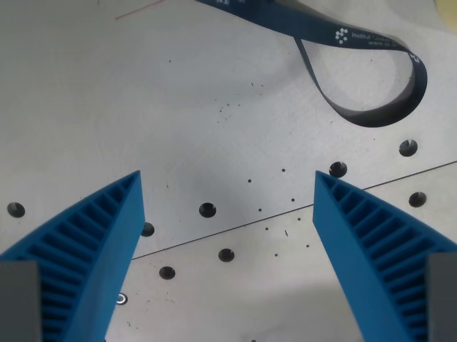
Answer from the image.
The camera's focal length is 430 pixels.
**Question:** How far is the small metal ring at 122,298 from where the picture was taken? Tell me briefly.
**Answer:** Somewhere near 503 mm.

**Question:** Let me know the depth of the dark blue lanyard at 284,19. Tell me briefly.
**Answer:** Maybe 374 mm.

